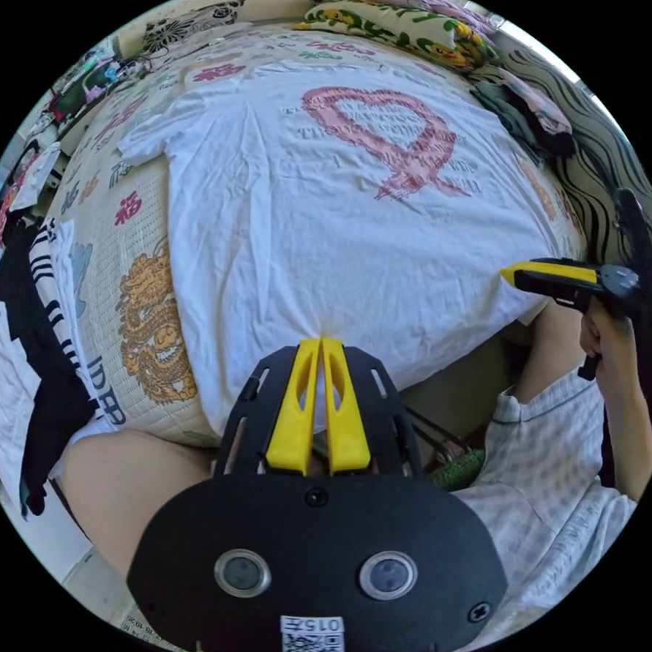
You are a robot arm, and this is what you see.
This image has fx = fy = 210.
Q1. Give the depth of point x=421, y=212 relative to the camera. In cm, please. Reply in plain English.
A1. The camera is 21.4 cm from point x=421, y=212.

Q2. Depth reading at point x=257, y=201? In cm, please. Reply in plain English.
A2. 19.8 cm from the camera.

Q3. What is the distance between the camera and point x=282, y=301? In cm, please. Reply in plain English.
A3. Point x=282, y=301 sits about 19.4 cm away.

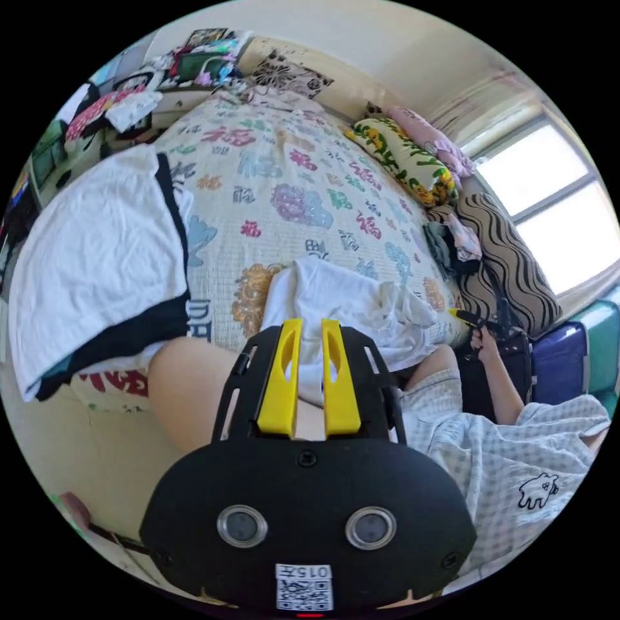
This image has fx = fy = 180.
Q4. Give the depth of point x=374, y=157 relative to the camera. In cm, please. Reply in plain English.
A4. The camera is 109.8 cm from point x=374, y=157.

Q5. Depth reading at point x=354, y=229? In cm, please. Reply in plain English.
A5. 59.9 cm from the camera.

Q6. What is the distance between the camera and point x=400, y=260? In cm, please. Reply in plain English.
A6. Point x=400, y=260 sits about 68.1 cm away.

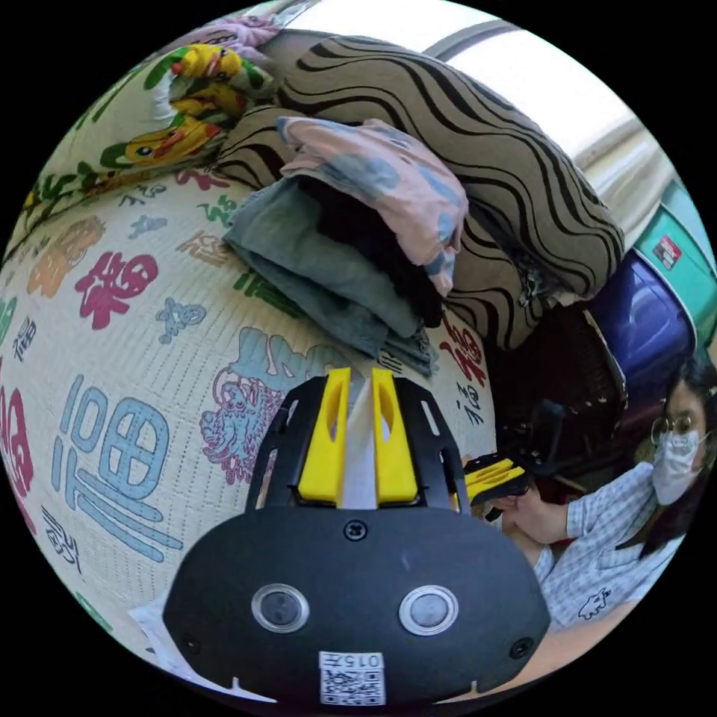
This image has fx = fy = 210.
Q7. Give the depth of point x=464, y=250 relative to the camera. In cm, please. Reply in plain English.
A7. The camera is 47.7 cm from point x=464, y=250.

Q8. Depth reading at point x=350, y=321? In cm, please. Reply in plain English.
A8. 27.3 cm from the camera.

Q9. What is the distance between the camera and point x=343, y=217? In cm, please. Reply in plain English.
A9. Point x=343, y=217 sits about 23.5 cm away.

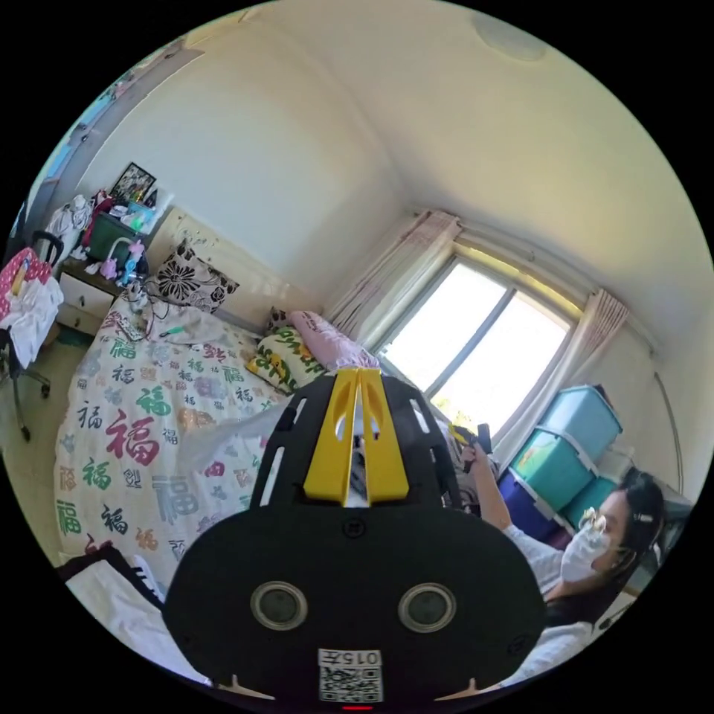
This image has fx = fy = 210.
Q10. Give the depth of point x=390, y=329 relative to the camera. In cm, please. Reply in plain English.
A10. The camera is 238.4 cm from point x=390, y=329.

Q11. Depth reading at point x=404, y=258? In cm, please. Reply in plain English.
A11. 209.0 cm from the camera.

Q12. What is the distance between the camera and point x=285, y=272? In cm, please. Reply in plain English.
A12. Point x=285, y=272 sits about 208.0 cm away.

